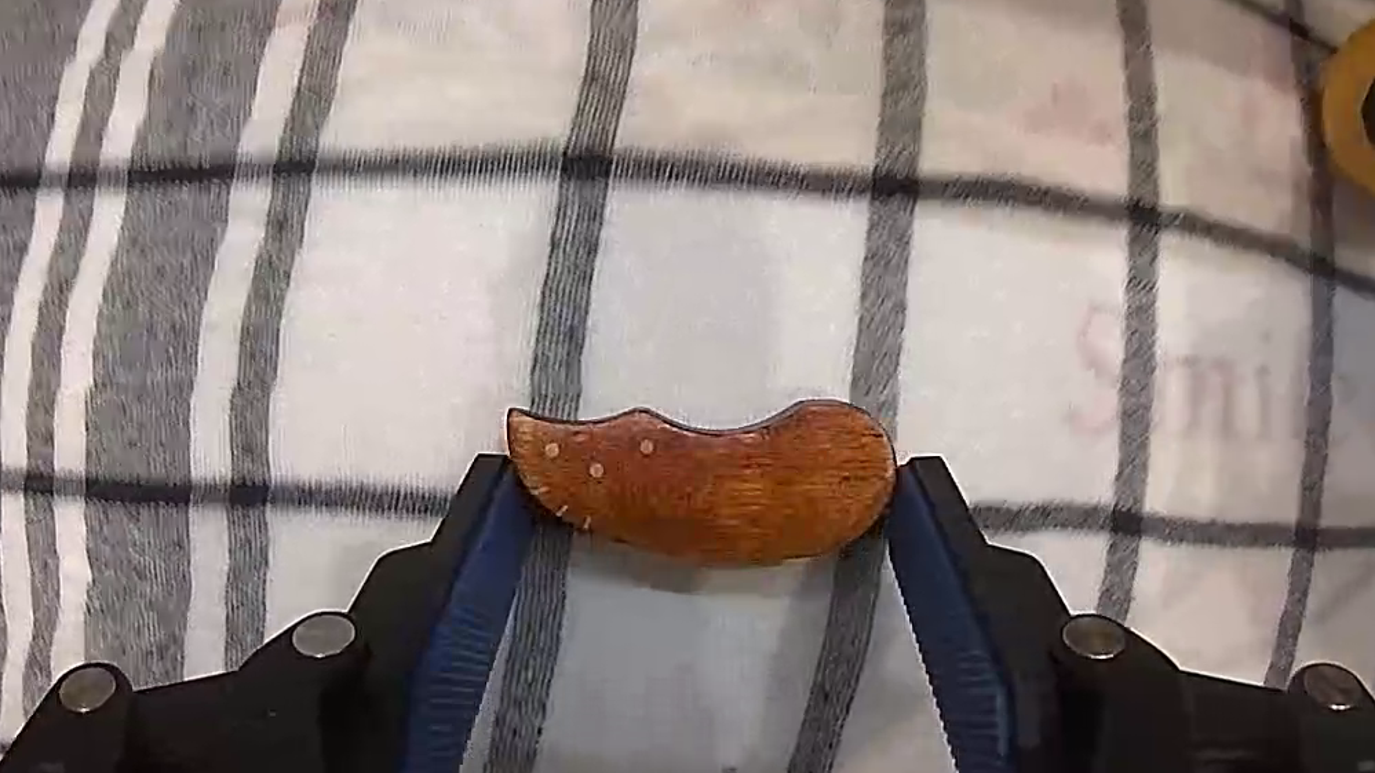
(1) Move the grey plaid cloth at [338, 75], not the camera: which way, horizontally, gets it centred in the image?
[a] left [b] right
Solution: [b]
(2) The small brown wooden comb wider than 3.1 cm?
[a] No [b] Yes
Solution: [a]
(3) Please say whether the small brown wooden comb appears left or right of the grey plaid cloth at [338, 75] in the photo.
[a] right [b] left
Solution: [a]
(4) Which way in the image, up or down, should the robot move the grey plaid cloth at [338, 75] to put it at the small brown wooden comb?
[a] up [b] down
Solution: [b]
